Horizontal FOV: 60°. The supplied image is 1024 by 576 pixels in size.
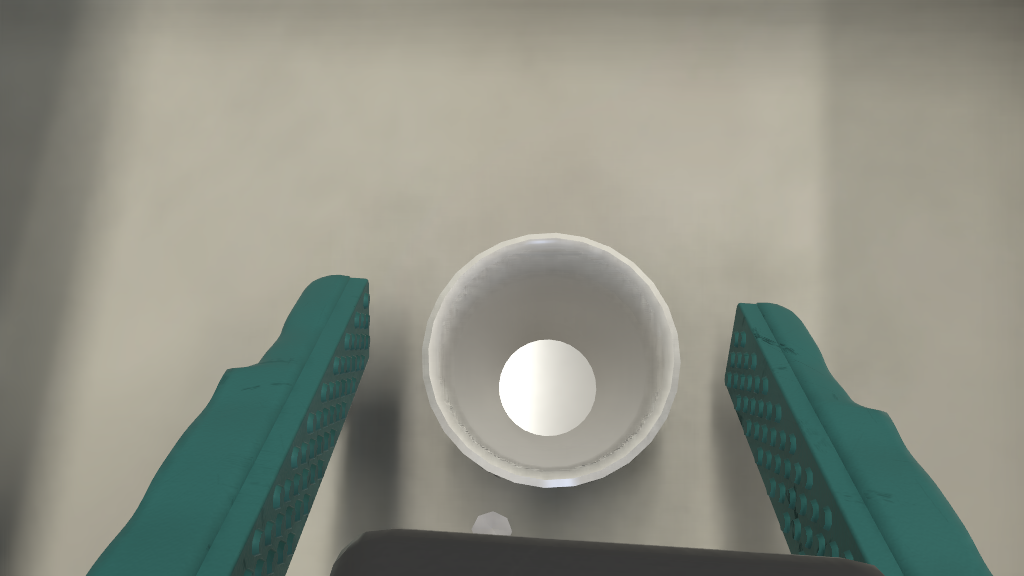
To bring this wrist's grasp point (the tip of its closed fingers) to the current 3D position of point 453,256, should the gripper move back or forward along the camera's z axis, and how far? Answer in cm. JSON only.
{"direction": "forward", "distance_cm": 3.8}

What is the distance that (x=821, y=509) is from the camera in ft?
0.368

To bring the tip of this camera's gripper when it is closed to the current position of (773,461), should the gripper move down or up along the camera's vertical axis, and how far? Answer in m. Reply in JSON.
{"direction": "down", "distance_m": 0.018}

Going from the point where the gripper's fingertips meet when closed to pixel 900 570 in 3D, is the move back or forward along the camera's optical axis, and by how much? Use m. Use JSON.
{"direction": "back", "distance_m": 0.070}

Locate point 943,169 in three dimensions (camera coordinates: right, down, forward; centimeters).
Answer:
(10.1, -2.8, 20.9)

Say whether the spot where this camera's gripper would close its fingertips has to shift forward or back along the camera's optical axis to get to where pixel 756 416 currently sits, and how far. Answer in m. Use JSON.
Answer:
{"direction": "back", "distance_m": 0.021}

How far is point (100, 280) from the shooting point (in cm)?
20.6

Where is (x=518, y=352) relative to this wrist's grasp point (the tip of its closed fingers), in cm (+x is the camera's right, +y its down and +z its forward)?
(-0.6, 0.6, 2.8)

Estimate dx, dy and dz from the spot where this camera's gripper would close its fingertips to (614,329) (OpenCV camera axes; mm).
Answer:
(14, 0, 13)

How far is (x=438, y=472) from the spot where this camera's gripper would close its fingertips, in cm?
4.7

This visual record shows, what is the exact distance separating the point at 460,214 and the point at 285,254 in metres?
0.042

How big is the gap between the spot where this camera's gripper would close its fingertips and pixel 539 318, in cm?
2.2

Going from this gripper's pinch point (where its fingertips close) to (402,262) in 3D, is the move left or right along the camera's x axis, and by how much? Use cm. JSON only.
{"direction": "left", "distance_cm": 3.2}

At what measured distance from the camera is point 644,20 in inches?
8.68

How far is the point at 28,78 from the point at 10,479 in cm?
9.8

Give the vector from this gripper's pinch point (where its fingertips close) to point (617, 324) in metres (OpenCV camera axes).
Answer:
(0.014, -0.001, 0.011)

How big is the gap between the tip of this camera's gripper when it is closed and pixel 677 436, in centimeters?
4.6

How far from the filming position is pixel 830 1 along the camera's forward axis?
0.724 ft

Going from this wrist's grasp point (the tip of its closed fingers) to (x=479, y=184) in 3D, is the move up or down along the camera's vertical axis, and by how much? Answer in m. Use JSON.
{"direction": "up", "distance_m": 0.032}

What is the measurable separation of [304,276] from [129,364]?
4.3 cm
